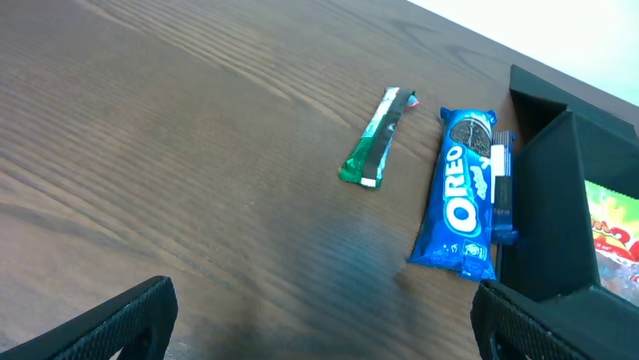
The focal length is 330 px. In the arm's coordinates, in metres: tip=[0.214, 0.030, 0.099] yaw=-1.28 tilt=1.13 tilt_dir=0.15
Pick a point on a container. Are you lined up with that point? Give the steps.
Container: pixel (569, 209)
Going straight down, the gripper lands at: (263, 357)
Error right in the image ≈ 0.193 m
Error up in the image ≈ 0.089 m
Image right, in the arm's axes = (cos(yaw), sin(yaw)) = (cos(-1.28), sin(-1.28)) = (0.287, -0.958)
Image up, in the arm's axes = (-sin(yaw), cos(yaw)) = (0.958, 0.287)
Move = error right · image right + error up · image up = 0.193 · (0.287, -0.958) + 0.089 · (0.958, 0.287) = (0.141, -0.159) m
Goal = tip + move = (0.214, 0.030) + (0.141, -0.159) = (0.355, -0.129) m
Length of the move = √(0.141² + (-0.159)²) = 0.213 m
Lined up (within 0.02 m)? 0.213 ≥ 0.02, so no
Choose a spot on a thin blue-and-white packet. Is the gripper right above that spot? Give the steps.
Thin blue-and-white packet: pixel (503, 180)
Going straight down, the gripper lands at: (263, 357)
Error right in the image ≈ 0.186 m
Error up in the image ≈ 0.138 m
Image right, in the arm's axes = (cos(yaw), sin(yaw)) = (cos(-1.28), sin(-1.28)) = (0.287, -0.958)
Image up, in the arm's axes = (-sin(yaw), cos(yaw)) = (0.958, 0.287)
Move = error right · image right + error up · image up = 0.186 · (0.287, -0.958) + 0.138 · (0.958, 0.287) = (0.186, -0.139) m
Goal = tip + move = (0.214, 0.030) + (0.186, -0.139) = (0.400, -0.109) m
Length of the move = √(0.186² + (-0.139)²) = 0.232 m
Lined up (within 0.02 m)? 0.232 ≥ 0.02, so no
